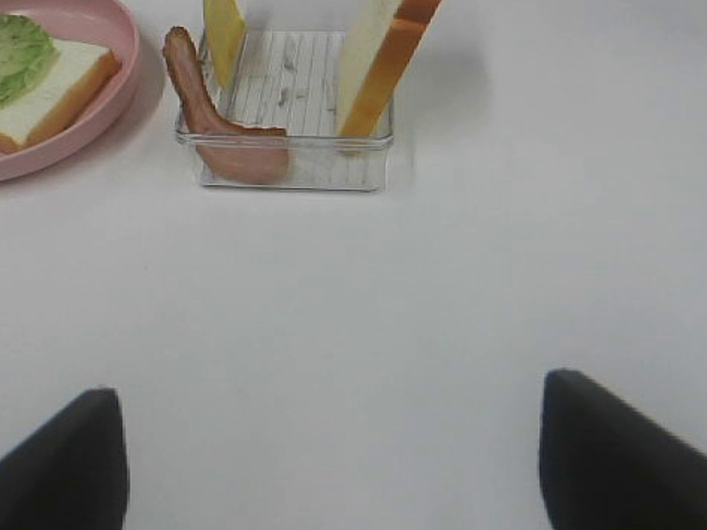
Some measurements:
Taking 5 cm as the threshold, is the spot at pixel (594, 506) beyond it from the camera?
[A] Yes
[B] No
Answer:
[A] Yes
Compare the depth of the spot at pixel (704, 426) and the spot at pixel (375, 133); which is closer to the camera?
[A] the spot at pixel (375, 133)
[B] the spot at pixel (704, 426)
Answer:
[B] the spot at pixel (704, 426)
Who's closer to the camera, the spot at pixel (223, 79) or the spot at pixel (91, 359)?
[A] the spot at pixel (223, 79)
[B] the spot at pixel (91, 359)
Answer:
[B] the spot at pixel (91, 359)
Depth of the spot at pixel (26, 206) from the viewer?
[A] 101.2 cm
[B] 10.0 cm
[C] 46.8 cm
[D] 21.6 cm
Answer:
[C] 46.8 cm
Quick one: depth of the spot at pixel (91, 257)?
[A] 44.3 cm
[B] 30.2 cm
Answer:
[A] 44.3 cm
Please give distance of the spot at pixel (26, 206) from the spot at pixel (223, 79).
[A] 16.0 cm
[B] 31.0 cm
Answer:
[A] 16.0 cm
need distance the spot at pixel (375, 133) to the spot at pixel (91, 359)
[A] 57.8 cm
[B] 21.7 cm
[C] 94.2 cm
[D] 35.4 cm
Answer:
[B] 21.7 cm
